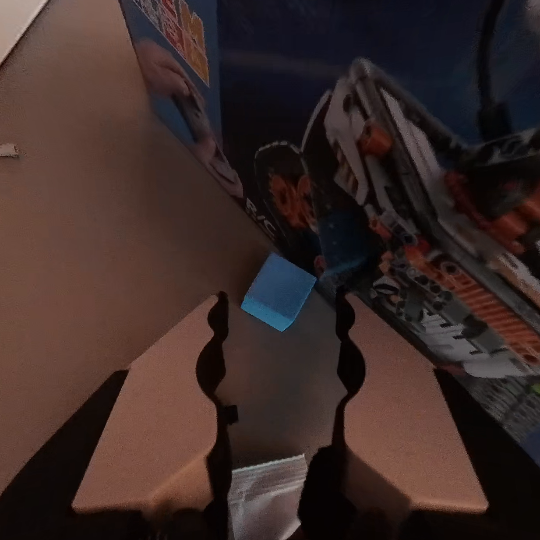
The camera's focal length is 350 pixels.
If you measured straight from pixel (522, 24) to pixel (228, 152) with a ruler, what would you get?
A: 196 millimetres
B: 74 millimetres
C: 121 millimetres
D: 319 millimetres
C
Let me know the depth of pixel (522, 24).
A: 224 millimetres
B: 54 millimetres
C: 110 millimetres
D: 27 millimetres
B
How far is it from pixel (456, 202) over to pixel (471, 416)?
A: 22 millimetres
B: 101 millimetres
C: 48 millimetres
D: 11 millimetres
C
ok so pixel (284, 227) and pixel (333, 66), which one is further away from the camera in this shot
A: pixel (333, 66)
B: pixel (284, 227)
B
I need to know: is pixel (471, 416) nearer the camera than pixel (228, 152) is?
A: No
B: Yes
B
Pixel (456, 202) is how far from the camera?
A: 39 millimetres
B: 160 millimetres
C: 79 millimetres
C
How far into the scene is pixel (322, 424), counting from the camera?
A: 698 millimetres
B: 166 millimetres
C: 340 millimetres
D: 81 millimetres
B
